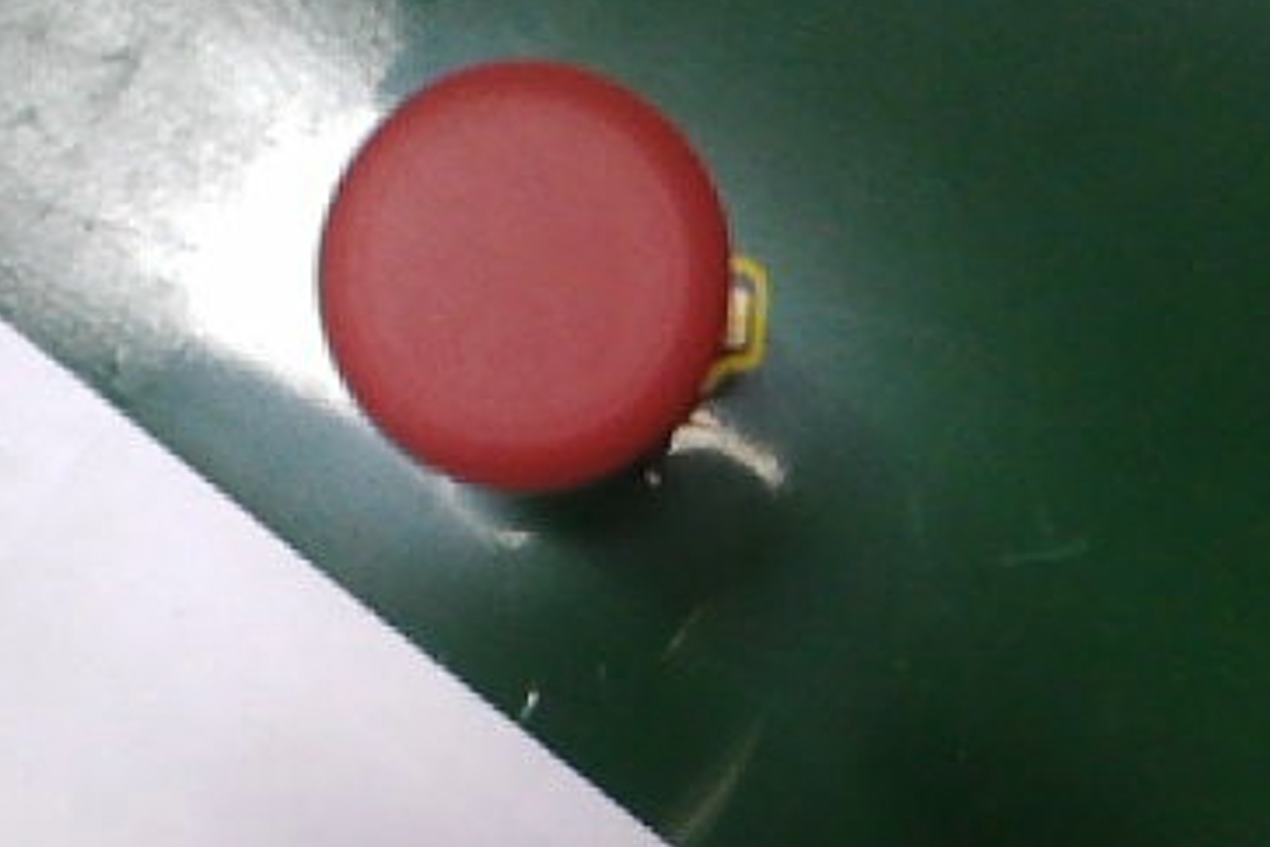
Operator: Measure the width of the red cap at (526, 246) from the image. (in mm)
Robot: approximately 38 millimetres
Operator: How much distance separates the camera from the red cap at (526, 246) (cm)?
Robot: approximately 16 centimetres
